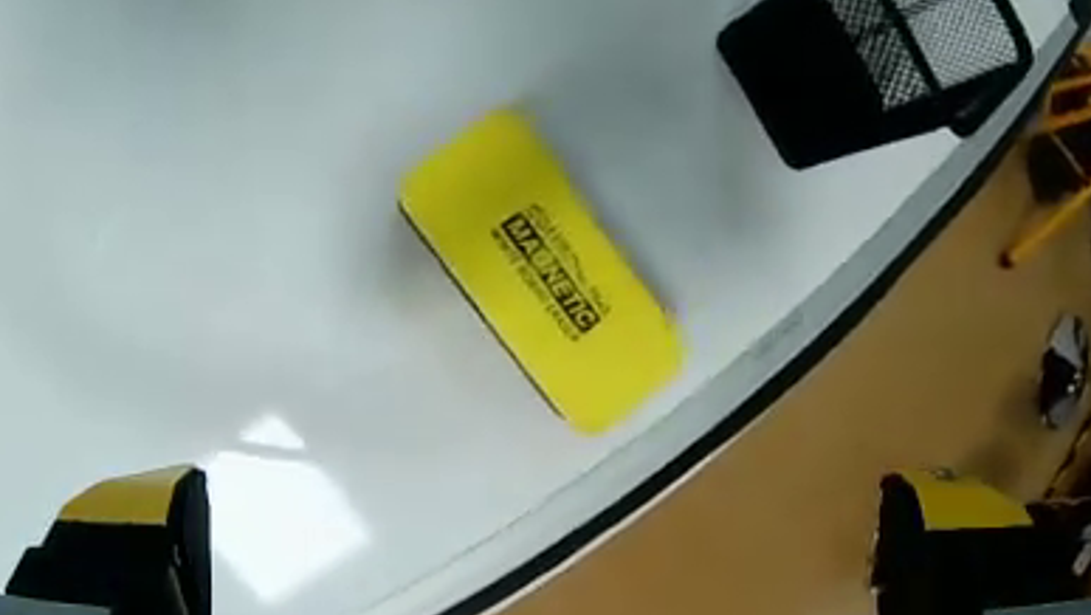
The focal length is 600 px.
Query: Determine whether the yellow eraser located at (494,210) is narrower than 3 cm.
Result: No.
